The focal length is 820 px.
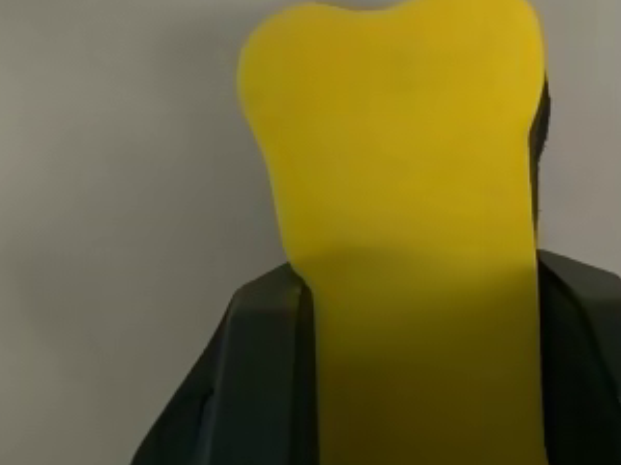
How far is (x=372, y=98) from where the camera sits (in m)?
0.088

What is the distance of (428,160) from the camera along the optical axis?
0.286ft

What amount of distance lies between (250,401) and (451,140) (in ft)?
0.120

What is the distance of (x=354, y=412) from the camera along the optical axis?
88 millimetres

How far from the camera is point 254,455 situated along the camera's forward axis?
6.4 centimetres

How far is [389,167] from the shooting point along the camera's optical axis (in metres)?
0.088

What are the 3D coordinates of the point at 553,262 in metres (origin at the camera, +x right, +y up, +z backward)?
(0.027, -0.003, -0.090)

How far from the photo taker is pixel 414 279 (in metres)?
0.087

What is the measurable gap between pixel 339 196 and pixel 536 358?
0.088 ft

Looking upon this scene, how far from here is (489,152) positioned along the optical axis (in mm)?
87

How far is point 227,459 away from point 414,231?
0.112 ft

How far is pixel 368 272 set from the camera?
0.088 m

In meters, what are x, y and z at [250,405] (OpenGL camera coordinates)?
(-0.005, -0.014, -0.068)

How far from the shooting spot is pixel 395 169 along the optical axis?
0.287ft

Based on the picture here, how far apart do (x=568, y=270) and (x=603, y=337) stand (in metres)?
0.015

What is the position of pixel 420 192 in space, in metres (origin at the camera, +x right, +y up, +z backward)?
(0.012, 0.004, -0.087)
